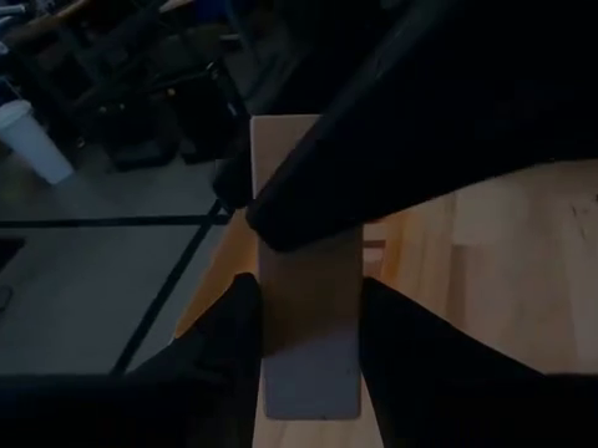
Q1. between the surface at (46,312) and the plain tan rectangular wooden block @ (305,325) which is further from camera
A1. The surface at (46,312)

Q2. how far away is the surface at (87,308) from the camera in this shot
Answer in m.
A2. Around 1.89 m

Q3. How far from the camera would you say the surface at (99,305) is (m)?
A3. Around 1.88 m

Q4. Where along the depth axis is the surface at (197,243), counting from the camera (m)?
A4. Around 1.94 m

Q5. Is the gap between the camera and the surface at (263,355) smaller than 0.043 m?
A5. No

